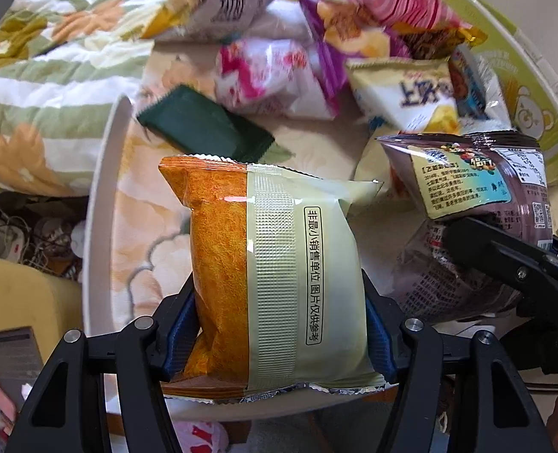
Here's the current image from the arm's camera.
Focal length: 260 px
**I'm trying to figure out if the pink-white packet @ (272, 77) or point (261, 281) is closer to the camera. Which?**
point (261, 281)

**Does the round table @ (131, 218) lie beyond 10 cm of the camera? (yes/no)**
yes

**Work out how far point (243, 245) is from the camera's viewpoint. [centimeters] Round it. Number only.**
7

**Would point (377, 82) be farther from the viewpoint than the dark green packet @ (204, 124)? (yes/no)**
no

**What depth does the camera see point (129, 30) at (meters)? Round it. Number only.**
0.44

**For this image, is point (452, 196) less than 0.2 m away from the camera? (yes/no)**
yes

